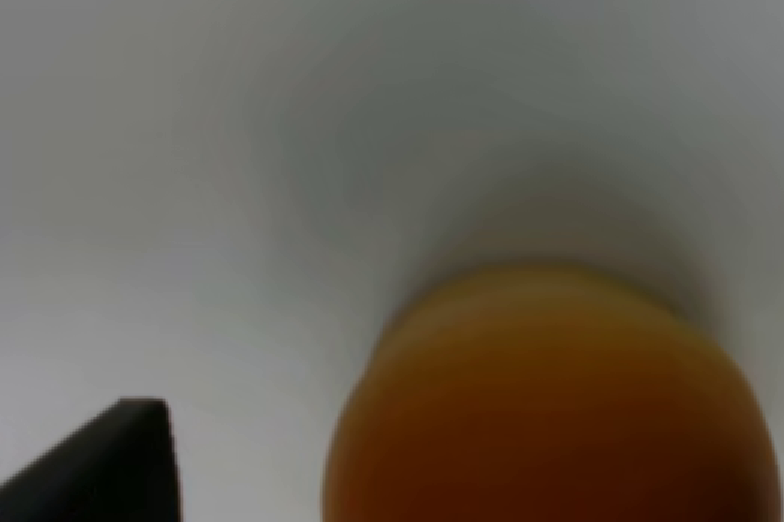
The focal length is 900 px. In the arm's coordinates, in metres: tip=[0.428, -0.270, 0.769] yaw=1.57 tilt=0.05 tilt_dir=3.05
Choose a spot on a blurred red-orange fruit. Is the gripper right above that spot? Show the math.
Blurred red-orange fruit: at (554, 427)
Going straight down, the gripper lands at: (512, 431)
Gap right in the picture ≈ 0.006 m
Gap up in the picture ≈ -0.001 m
Picture right, in the arm's axes = (cos(yaw), sin(yaw)) = (cos(1.57), sin(1.57)) = (0.001, 1.000)
Picture up, in the arm's axes = (-sin(yaw), cos(yaw)) = (-1.000, 0.001)
Move = gap right * picture right + gap up * picture up = 0.006 * (0.001, 1.000) + (-0.001) * (-1.000, 0.001) = (0.001, 0.006) m
Goal = tip + move = (0.428, -0.270) + (0.001, 0.006) = (0.429, -0.264) m
Distance to move = sqrt(0.001^2 + 0.006^2) = 0.006 m
Lined up (within 0.02 m)? 0.006 < 0.02, so yes
